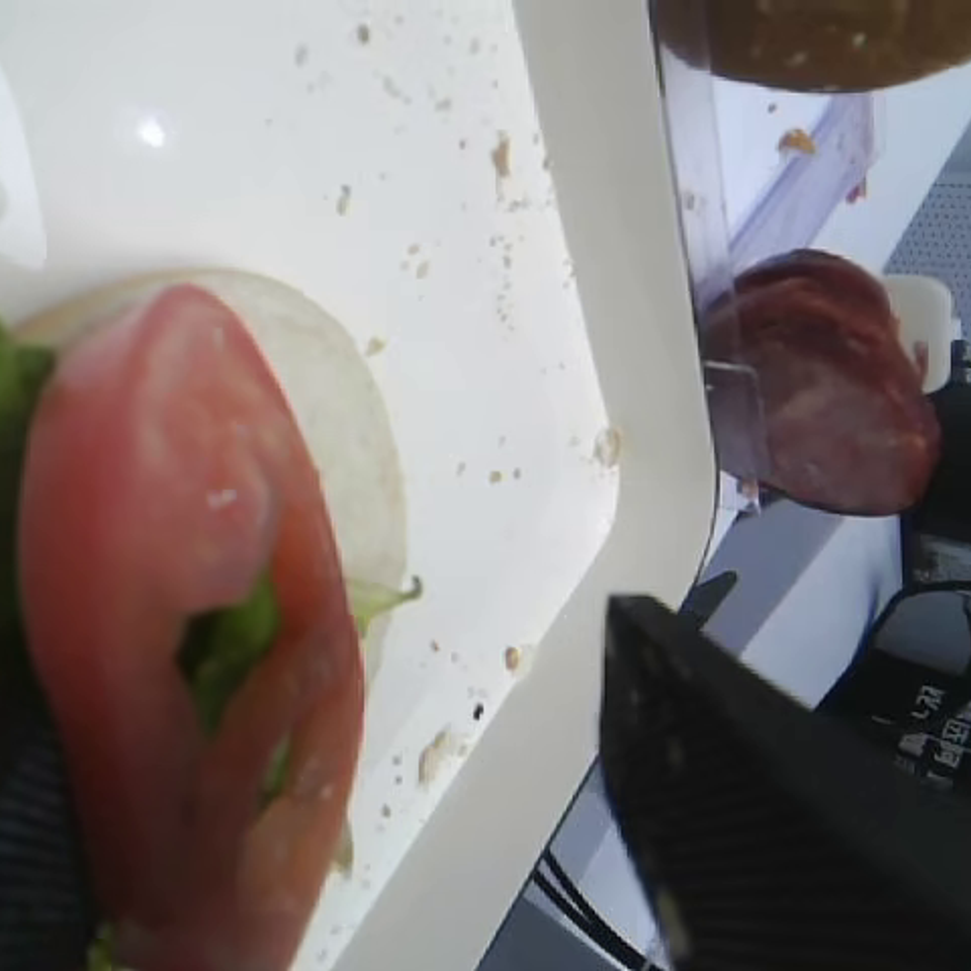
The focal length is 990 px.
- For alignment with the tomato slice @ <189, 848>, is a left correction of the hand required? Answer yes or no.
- yes
